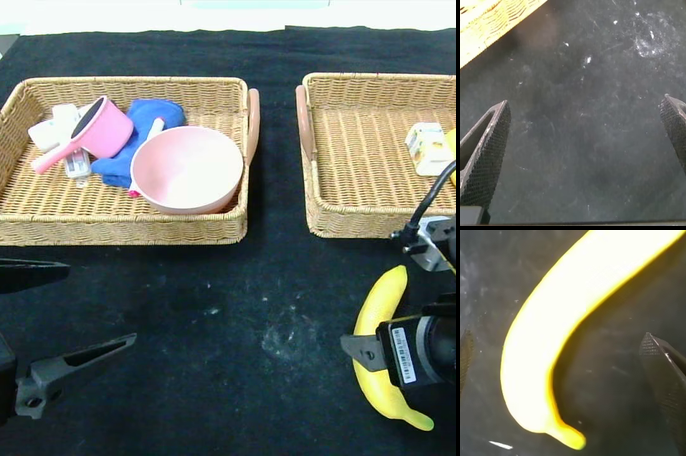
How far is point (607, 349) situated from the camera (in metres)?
0.169

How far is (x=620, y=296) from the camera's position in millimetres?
158

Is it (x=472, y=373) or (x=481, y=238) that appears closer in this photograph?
(x=481, y=238)

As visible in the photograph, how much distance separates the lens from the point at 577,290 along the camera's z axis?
132 mm

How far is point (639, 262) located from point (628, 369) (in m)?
0.076

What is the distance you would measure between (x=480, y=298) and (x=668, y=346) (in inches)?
4.79

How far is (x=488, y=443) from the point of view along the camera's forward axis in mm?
197

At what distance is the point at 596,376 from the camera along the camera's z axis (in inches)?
6.90

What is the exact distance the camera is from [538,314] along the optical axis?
0.135m

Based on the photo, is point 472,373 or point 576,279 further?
point 472,373

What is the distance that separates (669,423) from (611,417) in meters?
0.083

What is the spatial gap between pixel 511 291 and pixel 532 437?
12.2 cm

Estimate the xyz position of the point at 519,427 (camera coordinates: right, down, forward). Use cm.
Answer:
(-4.5, 7.2, 19.1)

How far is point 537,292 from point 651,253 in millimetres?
63

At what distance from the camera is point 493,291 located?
0.514 ft

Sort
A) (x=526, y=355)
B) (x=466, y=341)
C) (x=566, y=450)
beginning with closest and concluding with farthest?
(x=466, y=341), (x=526, y=355), (x=566, y=450)

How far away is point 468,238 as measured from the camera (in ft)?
0.480

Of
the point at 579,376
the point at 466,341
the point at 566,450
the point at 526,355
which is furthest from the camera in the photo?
the point at 566,450

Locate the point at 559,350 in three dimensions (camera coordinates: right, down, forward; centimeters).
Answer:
(-0.8, 0.5, 14.2)

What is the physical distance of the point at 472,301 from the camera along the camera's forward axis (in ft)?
0.521

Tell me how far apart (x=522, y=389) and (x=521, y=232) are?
3.96 inches

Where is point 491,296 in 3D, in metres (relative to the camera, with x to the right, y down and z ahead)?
(-0.057, -0.032, 0.158)

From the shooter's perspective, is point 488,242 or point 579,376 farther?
point 579,376
